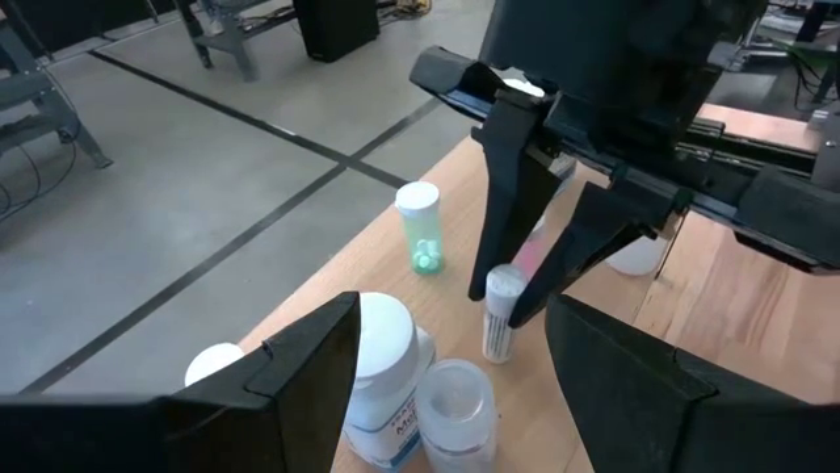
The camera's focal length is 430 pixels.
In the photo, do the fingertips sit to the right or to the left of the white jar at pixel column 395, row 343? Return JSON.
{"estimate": "right"}
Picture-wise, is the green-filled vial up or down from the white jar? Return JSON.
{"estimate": "up"}
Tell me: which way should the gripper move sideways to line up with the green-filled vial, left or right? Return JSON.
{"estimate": "left"}
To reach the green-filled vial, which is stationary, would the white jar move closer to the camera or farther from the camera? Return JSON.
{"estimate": "farther"}
